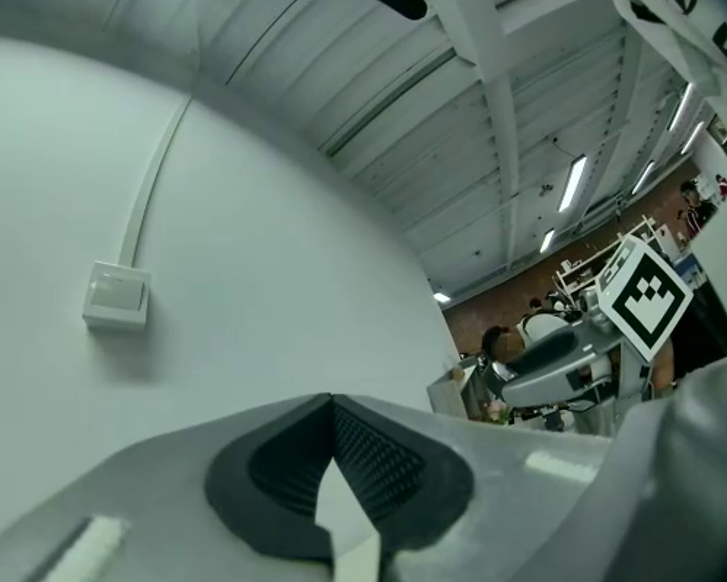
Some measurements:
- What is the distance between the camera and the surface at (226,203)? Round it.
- Its depth is about 45cm.
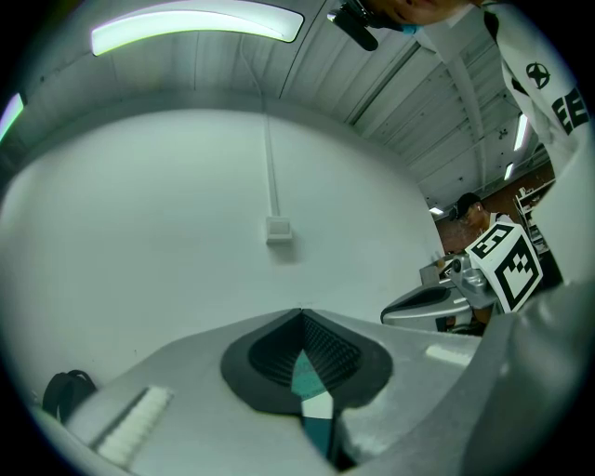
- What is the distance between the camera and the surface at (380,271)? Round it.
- Its depth is about 65cm.
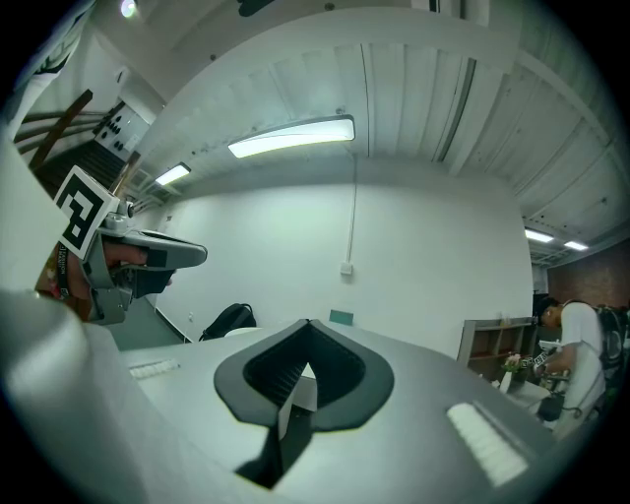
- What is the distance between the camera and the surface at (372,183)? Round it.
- Its depth is about 129cm.
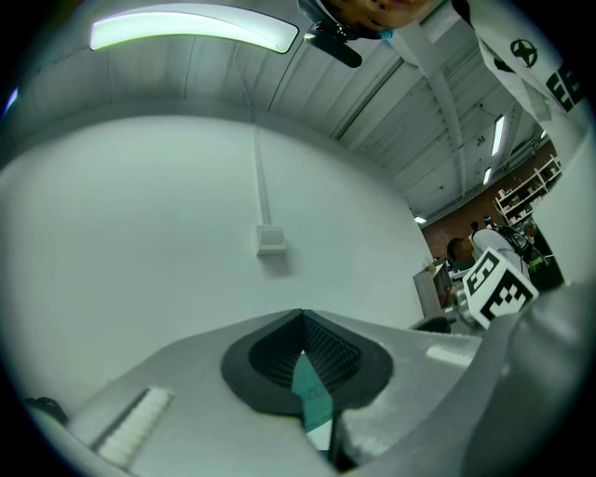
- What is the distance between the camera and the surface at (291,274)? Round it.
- Its depth is about 44cm.
